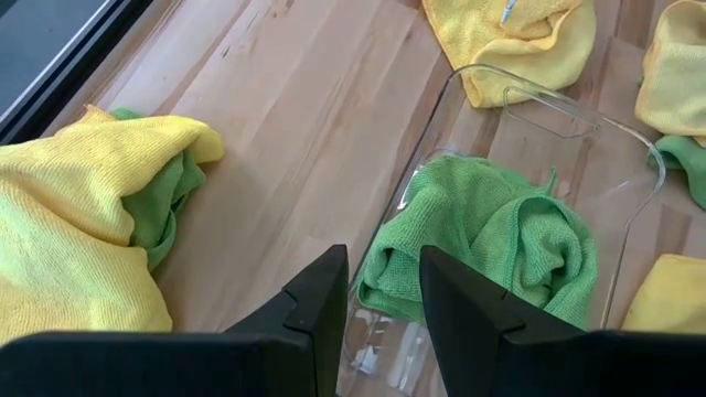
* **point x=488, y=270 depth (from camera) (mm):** 254
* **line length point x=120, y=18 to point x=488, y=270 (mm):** 441
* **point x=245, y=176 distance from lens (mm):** 343
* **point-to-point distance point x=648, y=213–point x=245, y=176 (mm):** 404
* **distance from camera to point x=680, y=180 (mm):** 370
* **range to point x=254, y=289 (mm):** 313
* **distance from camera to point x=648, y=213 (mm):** 358
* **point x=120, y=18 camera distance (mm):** 378
